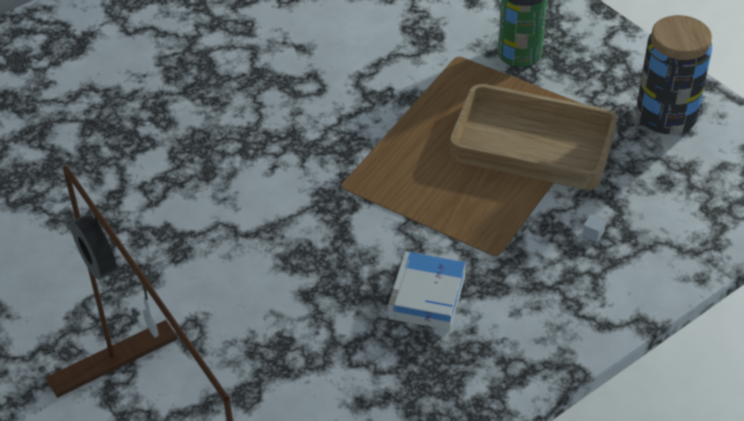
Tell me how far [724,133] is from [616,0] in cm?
145.0

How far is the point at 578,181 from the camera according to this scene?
1.842 m

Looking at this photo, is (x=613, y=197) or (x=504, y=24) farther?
(x=504, y=24)

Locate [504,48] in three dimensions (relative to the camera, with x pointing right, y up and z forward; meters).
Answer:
(0.193, 0.237, 2.011)

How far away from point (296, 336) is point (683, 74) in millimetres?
626

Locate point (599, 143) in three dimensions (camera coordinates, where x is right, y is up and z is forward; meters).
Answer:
(0.315, 0.093, 1.905)

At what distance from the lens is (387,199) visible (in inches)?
72.47

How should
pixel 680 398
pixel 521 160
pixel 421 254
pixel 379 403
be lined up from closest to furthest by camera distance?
pixel 379 403 < pixel 421 254 < pixel 521 160 < pixel 680 398

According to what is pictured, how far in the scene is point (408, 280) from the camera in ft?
5.601

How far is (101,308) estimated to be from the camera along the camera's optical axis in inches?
62.50

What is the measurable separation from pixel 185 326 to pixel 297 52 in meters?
0.535

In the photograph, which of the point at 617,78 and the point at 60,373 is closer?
the point at 60,373

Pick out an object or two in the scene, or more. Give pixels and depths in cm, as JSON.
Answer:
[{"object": "block", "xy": [594, 228], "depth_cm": 177.4}]

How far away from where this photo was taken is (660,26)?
1.848 meters

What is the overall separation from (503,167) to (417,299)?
0.276 m

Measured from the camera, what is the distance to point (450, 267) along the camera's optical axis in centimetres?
172.1

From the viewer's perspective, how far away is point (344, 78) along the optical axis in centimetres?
201.4

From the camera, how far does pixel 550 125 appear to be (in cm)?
193.1
